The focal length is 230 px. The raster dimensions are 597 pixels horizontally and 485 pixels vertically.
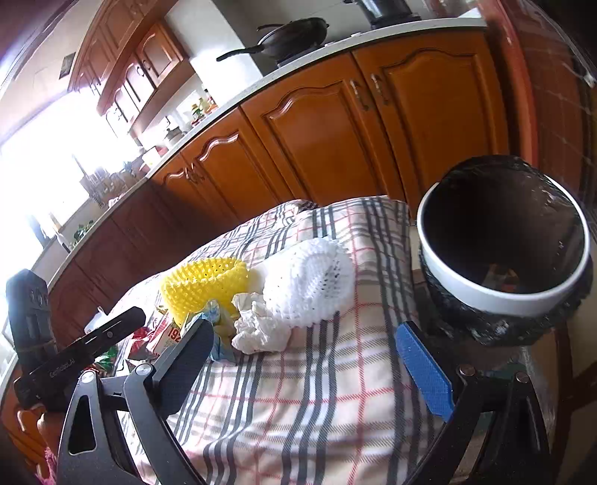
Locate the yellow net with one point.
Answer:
[202,284]

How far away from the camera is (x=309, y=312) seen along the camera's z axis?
0.183m

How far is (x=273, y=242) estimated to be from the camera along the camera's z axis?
35.8 cm

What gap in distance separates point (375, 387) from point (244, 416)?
4.76 inches

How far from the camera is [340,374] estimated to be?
0.161m

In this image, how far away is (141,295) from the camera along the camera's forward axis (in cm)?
51.0

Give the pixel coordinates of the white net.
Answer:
[310,284]

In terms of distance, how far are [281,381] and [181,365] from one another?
13.1 cm

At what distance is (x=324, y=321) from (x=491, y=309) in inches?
5.88

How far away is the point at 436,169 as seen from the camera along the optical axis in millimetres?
673

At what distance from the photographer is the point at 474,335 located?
0.147 meters

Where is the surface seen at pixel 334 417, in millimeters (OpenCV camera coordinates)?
(23, 117, 135)

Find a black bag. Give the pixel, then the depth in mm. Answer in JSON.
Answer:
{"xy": [491, 328], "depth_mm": 130}

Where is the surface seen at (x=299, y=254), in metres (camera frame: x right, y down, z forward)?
(-0.003, -0.001, 0.186)

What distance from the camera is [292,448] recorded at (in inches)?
4.80

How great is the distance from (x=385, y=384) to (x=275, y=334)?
0.317 feet

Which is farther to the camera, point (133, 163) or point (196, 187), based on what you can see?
point (133, 163)

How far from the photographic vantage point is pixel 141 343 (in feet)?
0.907

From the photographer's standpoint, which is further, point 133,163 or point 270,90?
point 133,163

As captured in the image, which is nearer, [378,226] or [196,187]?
[378,226]
